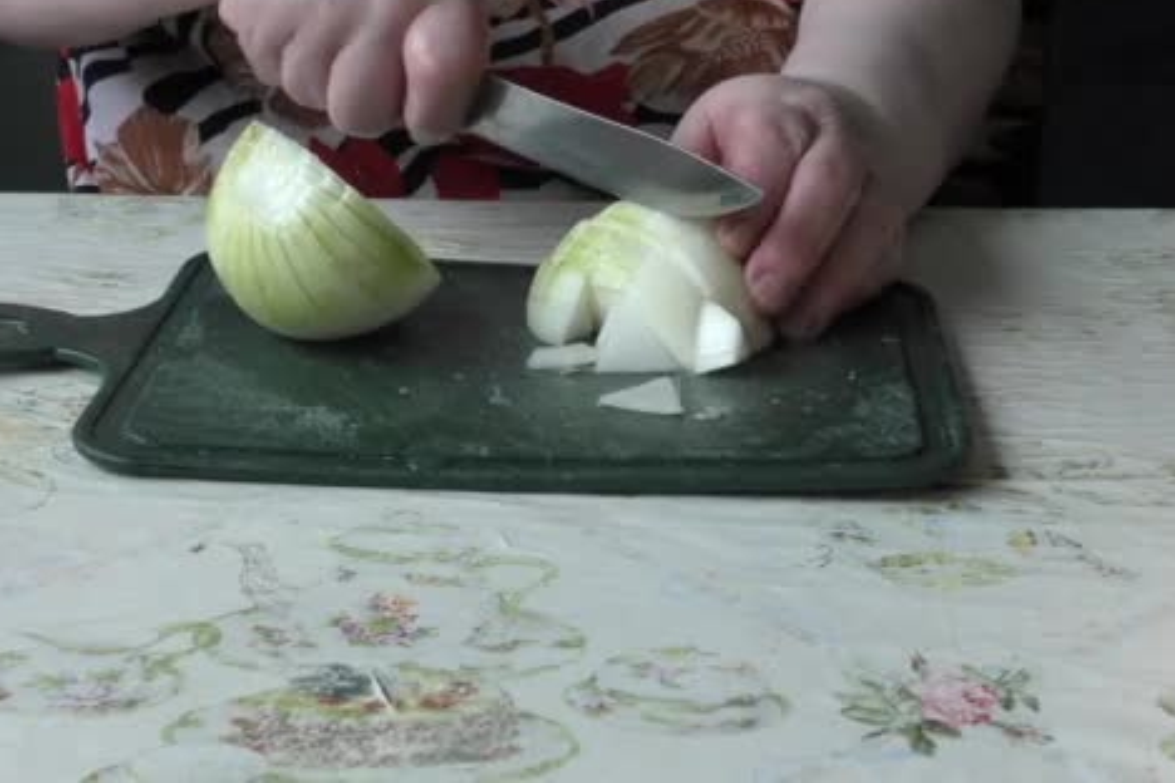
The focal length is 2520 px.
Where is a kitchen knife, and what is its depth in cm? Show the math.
Position in the image: (606, 154)
Endpoints: (475, 104), (749, 207)
Size in pixels = √((749 − 475)² + (207 − 104)²) = 293 px
True size ≈ 10.6 cm
Distance from the camera = focal length × true size / size in pixels = 2520 × 10.6 / 293 = 91.2 cm
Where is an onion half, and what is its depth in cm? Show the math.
Position in the image: (307, 244)
Endpoints: (219, 174), (402, 317)
Size in pixels = √((402 − 219)² + (317 − 174)²) = 232 px
True size ≈ 8.4 cm
Distance from the camera = focal length × true size / size in pixels = 2520 × 8.4 / 232 = 91.2 cm
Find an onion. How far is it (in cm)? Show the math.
Position in the image: (646, 294)
Endpoints: (536, 272), (769, 324)
Size in pixels = √((769 − 536)² + (324 − 272)²) = 239 px
True size ≈ 8.7 cm
Distance from the camera = focal length × true size / size in pixels = 2520 × 8.7 / 239 = 91.7 cm
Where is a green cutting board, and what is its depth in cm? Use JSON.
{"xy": [460, 397], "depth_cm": 87.3}
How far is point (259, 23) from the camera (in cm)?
93.1
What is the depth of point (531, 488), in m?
0.819
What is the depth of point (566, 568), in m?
0.776
